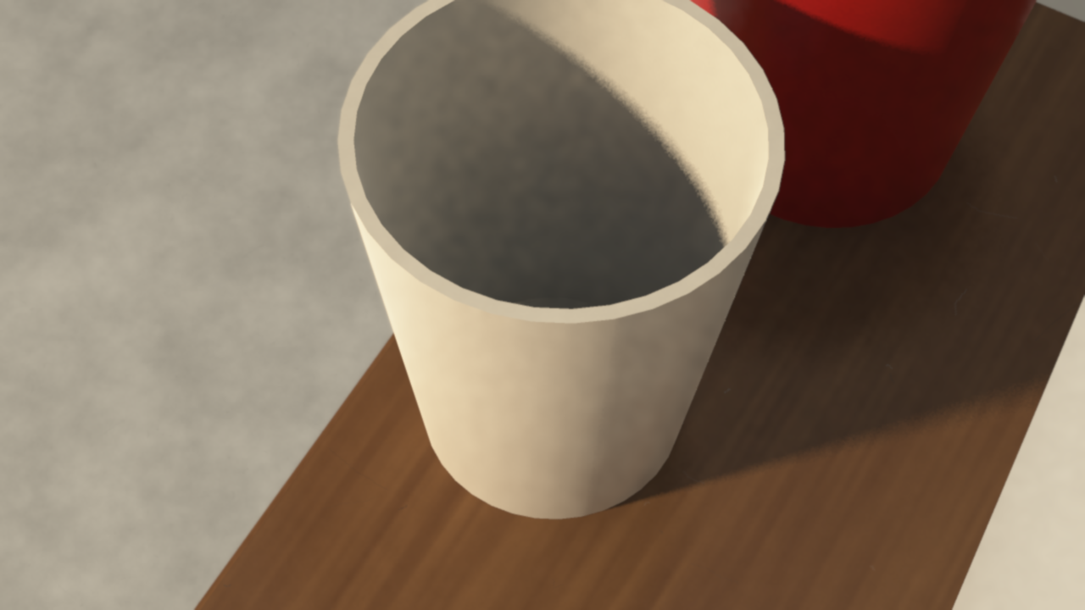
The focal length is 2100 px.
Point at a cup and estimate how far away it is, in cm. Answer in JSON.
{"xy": [559, 214], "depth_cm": 46.9}
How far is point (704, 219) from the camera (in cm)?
44.0
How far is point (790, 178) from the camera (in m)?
0.491
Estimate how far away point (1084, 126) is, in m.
0.526
